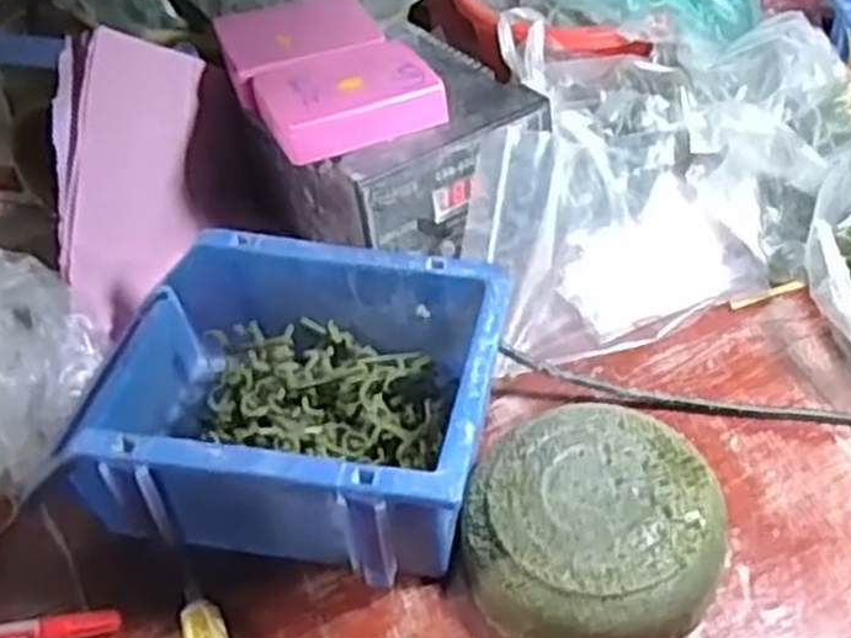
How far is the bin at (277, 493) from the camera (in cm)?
40.6
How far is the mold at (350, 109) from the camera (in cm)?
46.2
